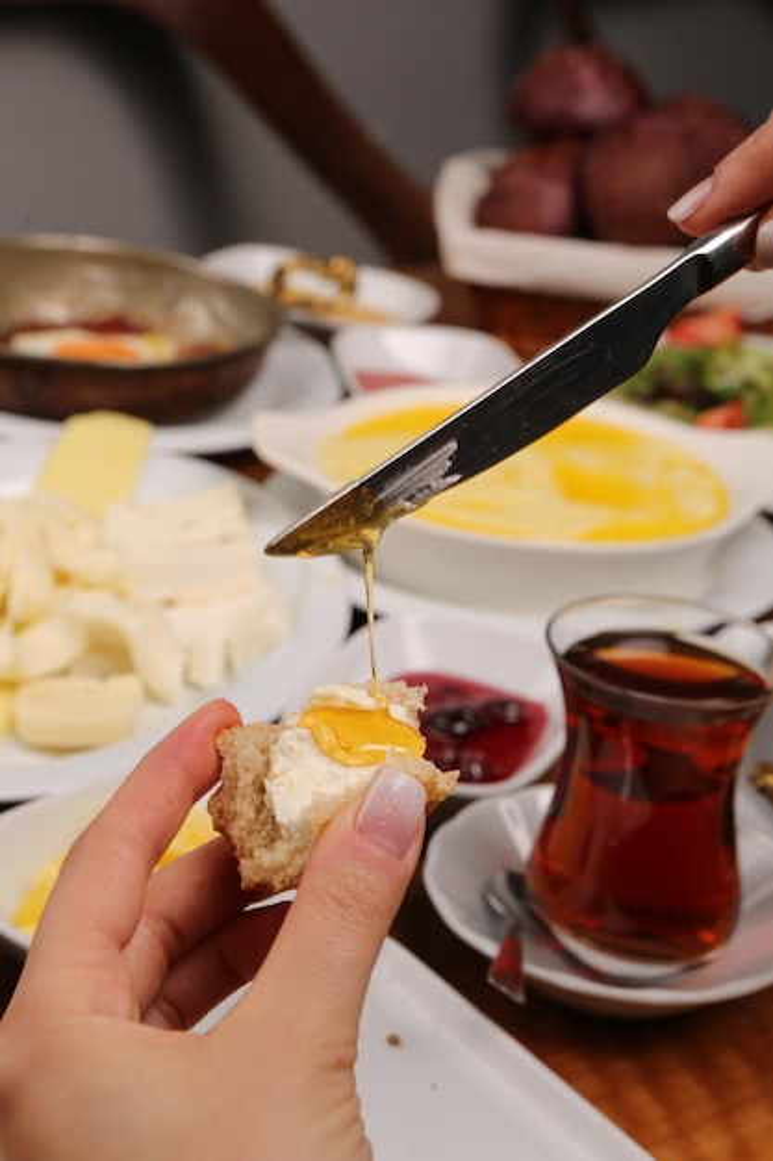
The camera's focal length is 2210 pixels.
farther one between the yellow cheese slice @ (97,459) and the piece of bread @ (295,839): The yellow cheese slice.
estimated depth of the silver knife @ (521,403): 51.9 cm.
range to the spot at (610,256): 117.0 cm.
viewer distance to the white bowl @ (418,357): 107.0 cm.
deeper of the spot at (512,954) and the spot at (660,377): The spot at (660,377).
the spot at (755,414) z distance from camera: 104.2 cm.
